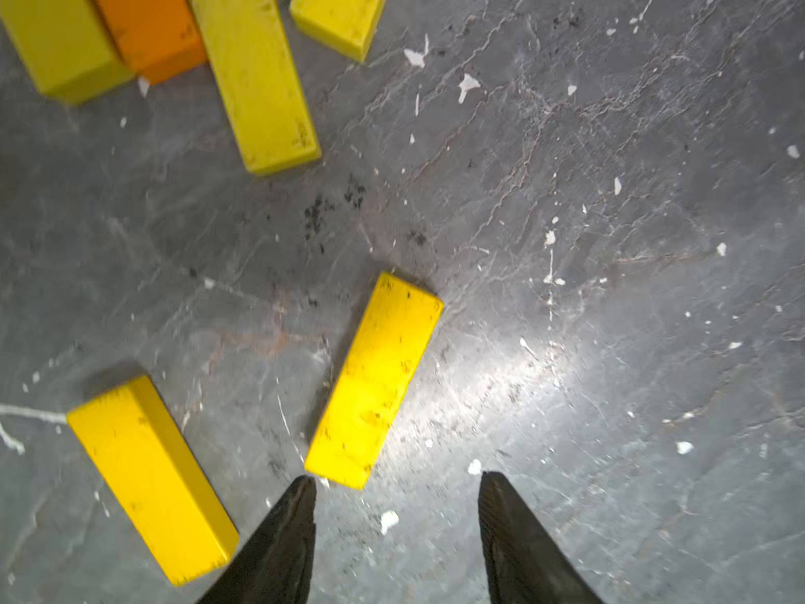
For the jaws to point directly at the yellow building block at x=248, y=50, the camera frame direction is up.
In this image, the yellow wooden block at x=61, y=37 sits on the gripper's left.
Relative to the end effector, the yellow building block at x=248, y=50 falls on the left.
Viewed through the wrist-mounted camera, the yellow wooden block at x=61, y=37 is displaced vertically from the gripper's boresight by 11.0 centimeters up.
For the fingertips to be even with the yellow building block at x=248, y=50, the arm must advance 9.2 centimeters.
